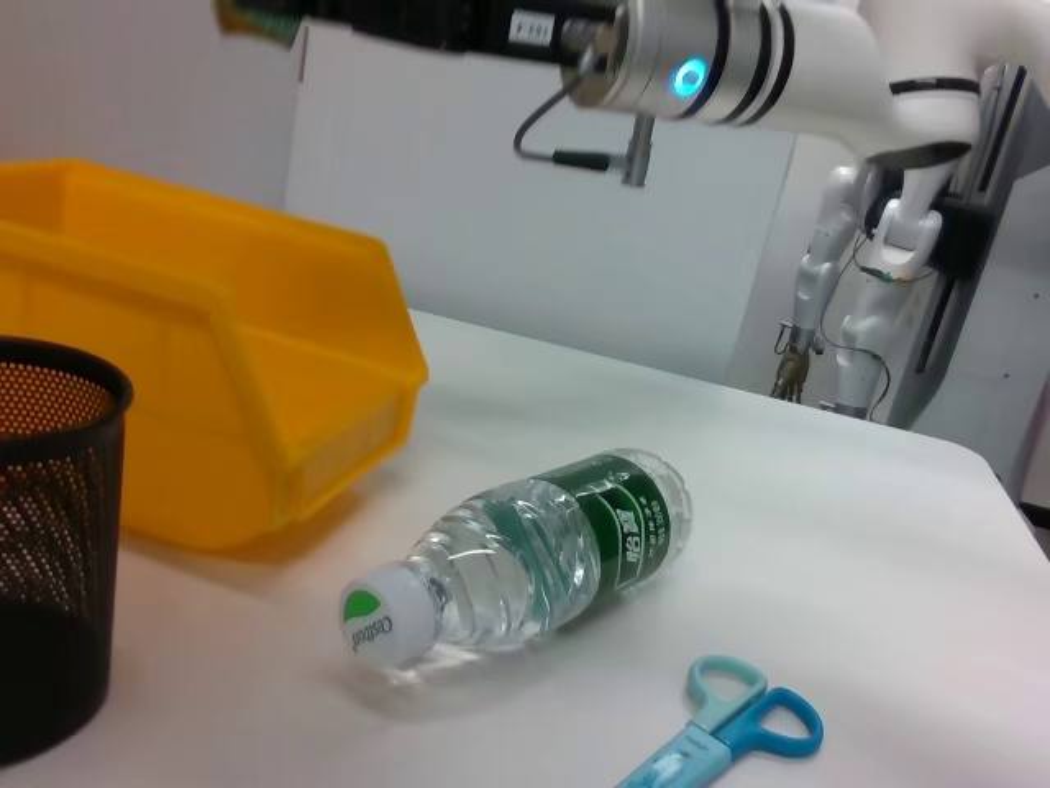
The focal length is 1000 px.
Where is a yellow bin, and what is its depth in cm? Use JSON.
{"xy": [307, 378], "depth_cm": 50.2}
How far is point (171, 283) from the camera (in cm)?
36.2
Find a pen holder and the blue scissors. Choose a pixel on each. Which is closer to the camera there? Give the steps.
Pen holder: at (63, 398), depth ≈ 32.1 cm
Blue scissors: at (724, 731), depth ≈ 35.8 cm
Depths: 32.1 < 35.8
Answer: pen holder
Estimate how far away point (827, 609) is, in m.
0.476
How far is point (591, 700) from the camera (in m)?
0.373
